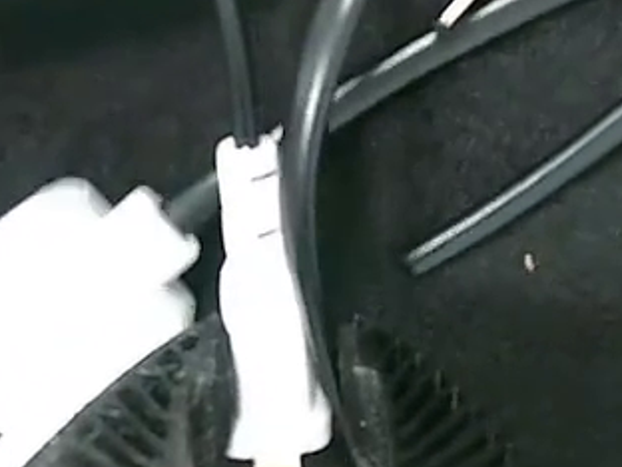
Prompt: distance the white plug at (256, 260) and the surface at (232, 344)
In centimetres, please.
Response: 1.2 cm

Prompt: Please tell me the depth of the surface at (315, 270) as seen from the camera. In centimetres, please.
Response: 11.6 cm

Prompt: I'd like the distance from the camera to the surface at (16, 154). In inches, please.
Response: 5.0 in

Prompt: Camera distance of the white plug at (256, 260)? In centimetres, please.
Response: 11.7 cm

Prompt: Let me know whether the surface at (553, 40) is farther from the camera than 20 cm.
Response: No

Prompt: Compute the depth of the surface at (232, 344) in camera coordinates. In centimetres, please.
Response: 12.0 cm

